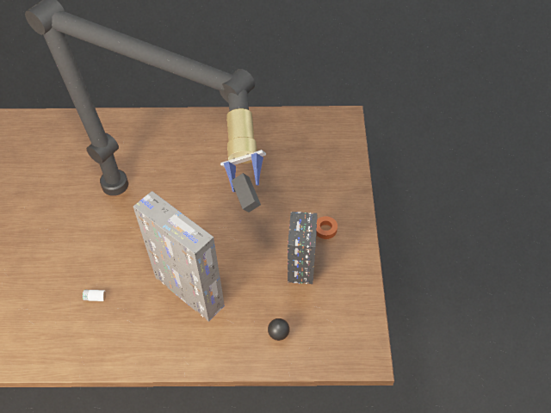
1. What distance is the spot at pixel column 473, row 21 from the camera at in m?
3.57 m
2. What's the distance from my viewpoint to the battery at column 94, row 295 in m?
1.56 m
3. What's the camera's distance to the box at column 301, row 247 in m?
1.47 m
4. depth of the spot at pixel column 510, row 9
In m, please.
3.64 m
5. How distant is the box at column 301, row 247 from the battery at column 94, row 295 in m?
0.52 m
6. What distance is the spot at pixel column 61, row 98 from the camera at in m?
3.25 m
